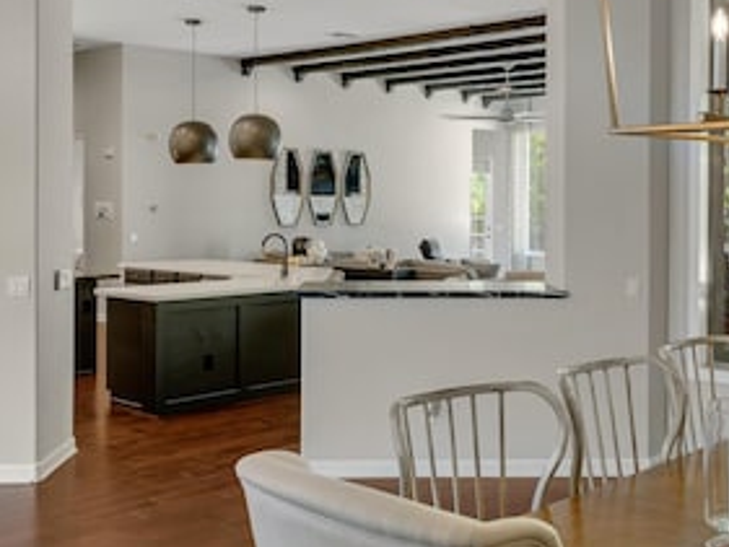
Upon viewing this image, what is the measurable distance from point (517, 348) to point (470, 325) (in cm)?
26

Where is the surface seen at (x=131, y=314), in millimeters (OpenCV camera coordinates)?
(-1508, 262, 6569)

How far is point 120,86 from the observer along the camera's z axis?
10490mm

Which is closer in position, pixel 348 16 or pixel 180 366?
pixel 180 366

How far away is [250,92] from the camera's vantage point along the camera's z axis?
11522 millimetres

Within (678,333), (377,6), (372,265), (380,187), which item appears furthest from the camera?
(380,187)

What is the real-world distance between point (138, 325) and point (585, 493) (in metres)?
4.69

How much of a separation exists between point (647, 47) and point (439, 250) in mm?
9181

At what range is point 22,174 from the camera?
15.9ft

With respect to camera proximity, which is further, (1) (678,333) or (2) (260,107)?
(2) (260,107)

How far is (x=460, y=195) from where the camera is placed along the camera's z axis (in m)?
14.2

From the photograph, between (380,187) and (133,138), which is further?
(380,187)

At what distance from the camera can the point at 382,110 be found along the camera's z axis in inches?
510

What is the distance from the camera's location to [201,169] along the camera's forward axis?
37.0 ft

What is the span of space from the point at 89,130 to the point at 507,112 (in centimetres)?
610

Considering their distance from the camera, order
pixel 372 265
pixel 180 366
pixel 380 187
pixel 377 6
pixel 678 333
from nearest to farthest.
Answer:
pixel 678 333 → pixel 180 366 → pixel 377 6 → pixel 372 265 → pixel 380 187

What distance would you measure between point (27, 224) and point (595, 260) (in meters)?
2.76

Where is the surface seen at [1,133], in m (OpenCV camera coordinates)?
(-1.73, -0.68, 4.84)

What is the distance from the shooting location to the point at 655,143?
4.75 meters

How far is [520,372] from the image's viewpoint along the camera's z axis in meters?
4.87

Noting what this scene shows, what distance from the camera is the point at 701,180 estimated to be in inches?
188

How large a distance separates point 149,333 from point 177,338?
7.2 inches

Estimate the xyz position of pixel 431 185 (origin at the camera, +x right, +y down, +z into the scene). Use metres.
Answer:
(0.96, -1.24, 13.73)
